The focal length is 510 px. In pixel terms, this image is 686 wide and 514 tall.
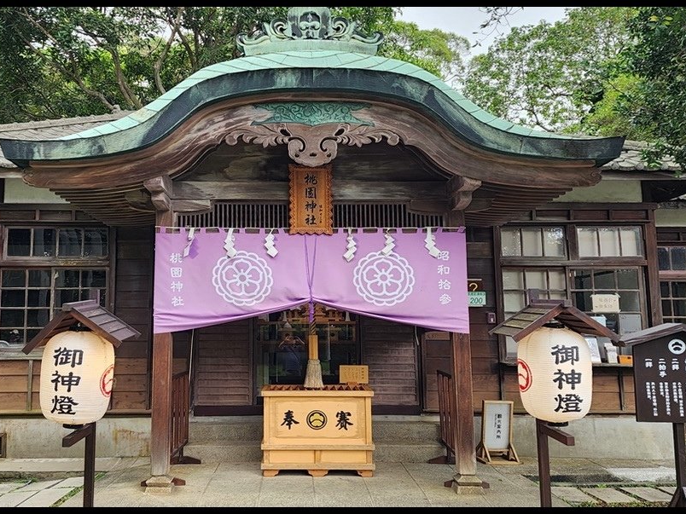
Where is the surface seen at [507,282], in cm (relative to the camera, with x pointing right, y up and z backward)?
(278, -43, -872)

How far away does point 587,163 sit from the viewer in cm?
604

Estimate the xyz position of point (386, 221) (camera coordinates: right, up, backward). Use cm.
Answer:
(59, 48, -687)

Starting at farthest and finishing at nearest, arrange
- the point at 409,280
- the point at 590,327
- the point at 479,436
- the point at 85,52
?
the point at 85,52, the point at 479,436, the point at 409,280, the point at 590,327

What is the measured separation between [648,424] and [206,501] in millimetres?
7189

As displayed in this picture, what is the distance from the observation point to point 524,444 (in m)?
8.36

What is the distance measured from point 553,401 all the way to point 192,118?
4.85 metres

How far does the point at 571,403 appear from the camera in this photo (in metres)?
5.06

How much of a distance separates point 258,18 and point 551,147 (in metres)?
11.8

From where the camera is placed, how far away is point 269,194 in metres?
6.57

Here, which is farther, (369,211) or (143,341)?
(143,341)

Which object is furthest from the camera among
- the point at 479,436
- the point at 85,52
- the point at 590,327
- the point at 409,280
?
the point at 85,52

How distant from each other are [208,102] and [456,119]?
2.76 m

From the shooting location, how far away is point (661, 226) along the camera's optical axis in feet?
31.3

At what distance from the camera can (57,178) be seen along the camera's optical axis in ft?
19.4

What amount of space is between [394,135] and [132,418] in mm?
6126

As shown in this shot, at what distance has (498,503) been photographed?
5.91m

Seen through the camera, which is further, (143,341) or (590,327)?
(143,341)

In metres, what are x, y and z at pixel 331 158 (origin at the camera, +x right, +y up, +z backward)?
(-0.13, 1.12, -5.86)

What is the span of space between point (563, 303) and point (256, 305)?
3.43 metres

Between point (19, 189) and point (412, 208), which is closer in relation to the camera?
point (412, 208)

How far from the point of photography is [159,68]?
1636cm

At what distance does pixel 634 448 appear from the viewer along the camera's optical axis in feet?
27.4
